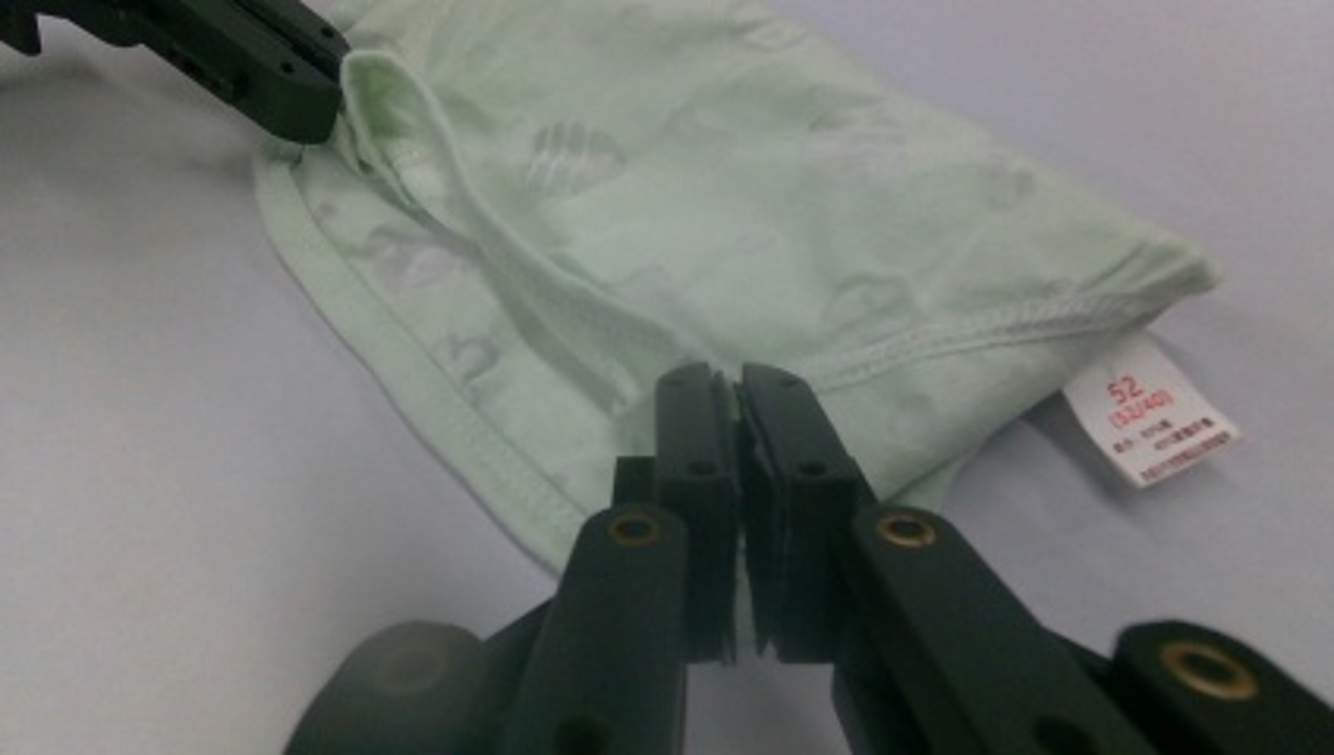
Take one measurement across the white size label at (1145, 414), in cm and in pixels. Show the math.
Physical size ≈ 2.1 cm
Endpoints: (1101, 455), (1185, 378)
Size in pixels = √((1185 - 1101)² + (455 - 378)²) = 114 px
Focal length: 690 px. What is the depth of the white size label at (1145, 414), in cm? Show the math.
Distance from the camera = focal length · physical size / size in pixels = 690 · 2.1 / 114 = 12.7 cm
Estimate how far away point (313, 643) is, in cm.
11.8
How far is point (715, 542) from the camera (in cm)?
7.5
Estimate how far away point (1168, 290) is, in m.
0.09
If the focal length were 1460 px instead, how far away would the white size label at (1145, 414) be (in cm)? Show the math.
Distance from the camera = focal length · physical size / size in pixels = 1460 · 2.1 / 114 = 26.9 cm
